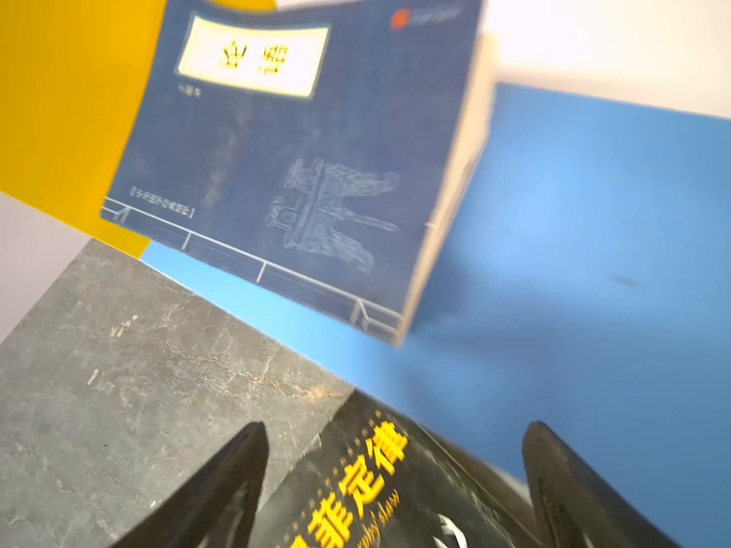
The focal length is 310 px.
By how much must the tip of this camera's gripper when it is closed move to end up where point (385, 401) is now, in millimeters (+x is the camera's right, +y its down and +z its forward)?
(2, 8, 51)

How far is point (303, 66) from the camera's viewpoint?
15.6cm

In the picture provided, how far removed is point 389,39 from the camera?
13.3 centimetres

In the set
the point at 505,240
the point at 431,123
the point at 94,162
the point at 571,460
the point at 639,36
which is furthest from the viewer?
the point at 639,36

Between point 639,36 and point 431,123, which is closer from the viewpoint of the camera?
point 431,123

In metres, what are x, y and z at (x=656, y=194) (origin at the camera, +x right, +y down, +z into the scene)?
(0.150, -0.038, 0.143)

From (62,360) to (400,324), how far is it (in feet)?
1.555

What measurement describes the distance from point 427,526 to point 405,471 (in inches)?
1.34

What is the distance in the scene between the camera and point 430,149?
124 mm

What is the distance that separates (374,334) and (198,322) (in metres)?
0.315

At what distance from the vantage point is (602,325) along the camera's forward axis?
0.428 feet

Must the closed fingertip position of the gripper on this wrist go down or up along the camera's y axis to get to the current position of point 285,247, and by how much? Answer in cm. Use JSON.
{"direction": "up", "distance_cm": 5.9}

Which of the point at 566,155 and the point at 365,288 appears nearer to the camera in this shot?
the point at 365,288

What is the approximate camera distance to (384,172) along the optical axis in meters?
0.134

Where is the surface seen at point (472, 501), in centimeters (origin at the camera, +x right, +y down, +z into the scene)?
(7.8, 15.3, 21.9)

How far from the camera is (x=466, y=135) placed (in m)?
0.124

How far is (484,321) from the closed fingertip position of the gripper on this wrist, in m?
0.076

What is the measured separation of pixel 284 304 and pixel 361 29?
5.34 inches

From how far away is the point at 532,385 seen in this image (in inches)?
5.13

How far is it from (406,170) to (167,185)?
0.455 ft

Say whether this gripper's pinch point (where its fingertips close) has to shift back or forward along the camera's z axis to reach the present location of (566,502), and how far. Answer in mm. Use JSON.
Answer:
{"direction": "back", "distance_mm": 30}

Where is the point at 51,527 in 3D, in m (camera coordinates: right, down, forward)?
(-0.294, 0.224, 0.329)

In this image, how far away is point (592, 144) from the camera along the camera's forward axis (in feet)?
0.537

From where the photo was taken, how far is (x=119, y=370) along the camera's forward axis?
1.238 ft

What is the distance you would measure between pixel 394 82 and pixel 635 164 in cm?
13.7

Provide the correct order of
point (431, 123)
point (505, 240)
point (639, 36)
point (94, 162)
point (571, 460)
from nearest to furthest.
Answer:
point (571, 460) → point (431, 123) → point (505, 240) → point (94, 162) → point (639, 36)
